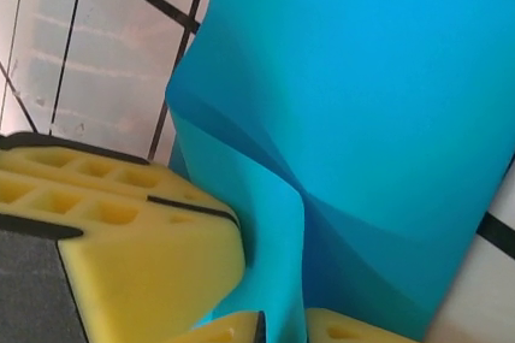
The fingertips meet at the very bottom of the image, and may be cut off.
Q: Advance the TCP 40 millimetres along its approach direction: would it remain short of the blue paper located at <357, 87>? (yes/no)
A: No
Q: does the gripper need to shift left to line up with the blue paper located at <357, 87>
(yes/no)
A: No
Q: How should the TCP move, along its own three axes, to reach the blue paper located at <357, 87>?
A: 15 millimetres right / 43 millimetres up / 23 millimetres forward
